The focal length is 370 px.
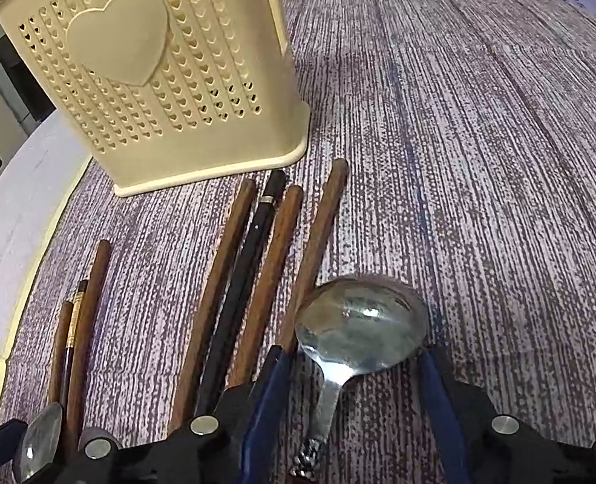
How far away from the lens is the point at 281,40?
6.51 inches

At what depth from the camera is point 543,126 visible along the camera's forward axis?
0.176m

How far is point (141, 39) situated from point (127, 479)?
164 millimetres

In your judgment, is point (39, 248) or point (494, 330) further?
point (39, 248)

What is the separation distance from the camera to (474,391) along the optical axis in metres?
0.086

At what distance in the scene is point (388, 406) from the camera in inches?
4.55

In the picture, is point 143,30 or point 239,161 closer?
point 143,30

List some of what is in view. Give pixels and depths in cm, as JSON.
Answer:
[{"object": "wooden-handled steel spoon", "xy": [362, 325], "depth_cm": 12.4}]

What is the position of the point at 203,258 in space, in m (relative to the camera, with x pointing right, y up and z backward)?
(-0.046, -0.008, -0.177)

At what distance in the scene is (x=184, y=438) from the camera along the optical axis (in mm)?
73

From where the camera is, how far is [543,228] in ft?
0.455

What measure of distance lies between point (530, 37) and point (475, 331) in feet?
0.928

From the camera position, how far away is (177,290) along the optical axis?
16.9 centimetres

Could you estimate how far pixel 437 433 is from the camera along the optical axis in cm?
8.7

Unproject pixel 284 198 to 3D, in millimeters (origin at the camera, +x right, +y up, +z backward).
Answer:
(-7, 21, -181)

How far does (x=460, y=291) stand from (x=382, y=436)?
6.3 centimetres

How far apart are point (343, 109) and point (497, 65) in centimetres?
12.5

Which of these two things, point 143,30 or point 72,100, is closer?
point 143,30
